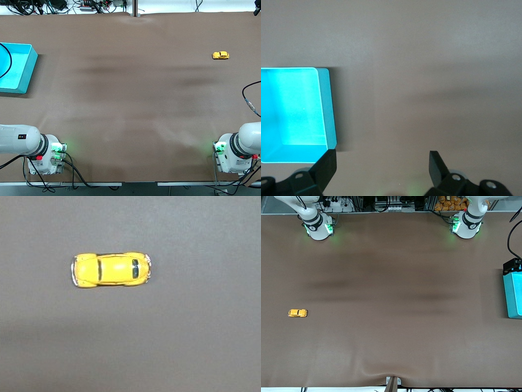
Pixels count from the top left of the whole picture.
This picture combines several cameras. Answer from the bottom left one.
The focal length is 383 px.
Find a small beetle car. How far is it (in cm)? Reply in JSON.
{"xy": [112, 269], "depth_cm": 51.7}
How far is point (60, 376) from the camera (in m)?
0.591
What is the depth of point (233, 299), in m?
0.556
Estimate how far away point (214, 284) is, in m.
0.553
